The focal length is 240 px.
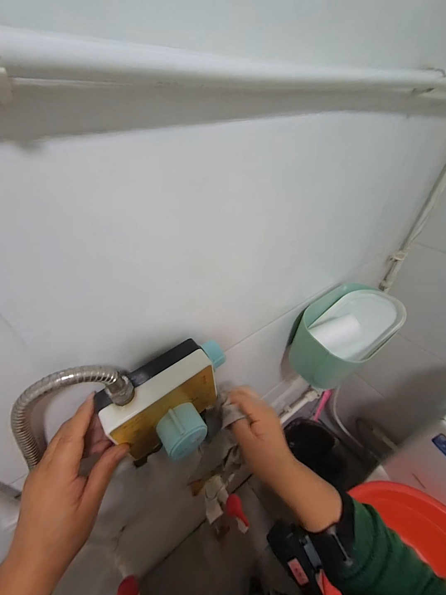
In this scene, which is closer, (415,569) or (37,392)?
(37,392)

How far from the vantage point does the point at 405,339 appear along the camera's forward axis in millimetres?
796

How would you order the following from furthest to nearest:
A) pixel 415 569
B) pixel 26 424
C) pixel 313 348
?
pixel 313 348 > pixel 415 569 > pixel 26 424

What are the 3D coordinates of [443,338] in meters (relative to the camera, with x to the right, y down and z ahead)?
(0.643, 0.119, 0.699)

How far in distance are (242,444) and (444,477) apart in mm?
762

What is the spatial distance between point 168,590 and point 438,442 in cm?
101.9

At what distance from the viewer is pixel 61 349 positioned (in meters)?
0.212

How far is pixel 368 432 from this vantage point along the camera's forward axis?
1.015 meters

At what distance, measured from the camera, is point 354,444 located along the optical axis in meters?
1.129

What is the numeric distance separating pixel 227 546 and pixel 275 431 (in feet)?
3.455

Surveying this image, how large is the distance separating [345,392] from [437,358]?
417mm

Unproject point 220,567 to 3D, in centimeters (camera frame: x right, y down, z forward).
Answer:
(-1.0, 103.5, 92.0)

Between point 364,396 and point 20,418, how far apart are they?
1.143 meters

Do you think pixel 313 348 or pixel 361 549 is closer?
pixel 361 549

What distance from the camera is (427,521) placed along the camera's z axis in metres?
0.600

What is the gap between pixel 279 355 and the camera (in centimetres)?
54.4

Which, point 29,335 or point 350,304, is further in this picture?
point 350,304

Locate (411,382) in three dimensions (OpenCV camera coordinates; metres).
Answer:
(0.652, 0.294, 0.828)

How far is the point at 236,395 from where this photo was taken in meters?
0.327

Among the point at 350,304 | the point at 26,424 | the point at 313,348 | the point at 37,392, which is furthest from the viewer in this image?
the point at 350,304

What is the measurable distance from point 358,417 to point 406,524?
43.9 centimetres

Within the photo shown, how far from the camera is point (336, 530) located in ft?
0.877

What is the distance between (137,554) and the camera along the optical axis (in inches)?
31.44
